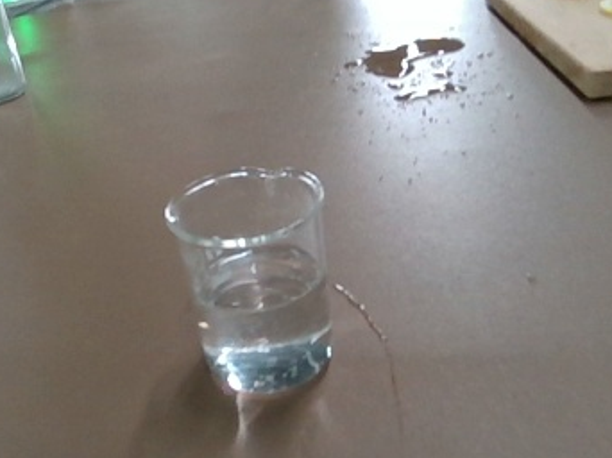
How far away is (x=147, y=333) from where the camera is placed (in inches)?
10.20

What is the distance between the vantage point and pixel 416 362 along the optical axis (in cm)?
23.2

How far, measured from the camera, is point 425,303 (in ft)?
0.858

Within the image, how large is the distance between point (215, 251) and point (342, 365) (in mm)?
63

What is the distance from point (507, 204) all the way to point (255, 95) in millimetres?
249

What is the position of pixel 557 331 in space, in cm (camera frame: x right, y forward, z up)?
(8.4, 24.0, -3.5)

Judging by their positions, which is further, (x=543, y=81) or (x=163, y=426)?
(x=543, y=81)

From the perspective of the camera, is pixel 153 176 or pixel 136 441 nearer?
pixel 136 441

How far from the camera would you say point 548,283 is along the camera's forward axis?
26.5cm

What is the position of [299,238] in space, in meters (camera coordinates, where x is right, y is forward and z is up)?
(-0.002, 0.210, -0.003)

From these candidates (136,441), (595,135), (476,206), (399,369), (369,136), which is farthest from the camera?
(369,136)

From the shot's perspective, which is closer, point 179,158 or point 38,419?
point 38,419

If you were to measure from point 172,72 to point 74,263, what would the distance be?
0.338 metres

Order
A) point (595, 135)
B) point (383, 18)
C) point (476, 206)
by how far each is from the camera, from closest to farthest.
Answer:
point (476, 206) < point (595, 135) < point (383, 18)

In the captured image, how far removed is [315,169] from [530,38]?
0.258 meters

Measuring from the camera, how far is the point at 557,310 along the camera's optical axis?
250 mm

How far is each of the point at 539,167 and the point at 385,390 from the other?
0.182 m

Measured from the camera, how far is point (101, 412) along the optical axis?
0.726 ft

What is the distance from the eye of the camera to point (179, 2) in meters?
0.962

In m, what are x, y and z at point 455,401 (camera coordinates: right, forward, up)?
(0.045, 0.214, -0.052)

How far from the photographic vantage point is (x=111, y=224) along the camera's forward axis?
1.142 ft

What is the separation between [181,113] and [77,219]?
16.7cm

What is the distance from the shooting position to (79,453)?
0.674ft
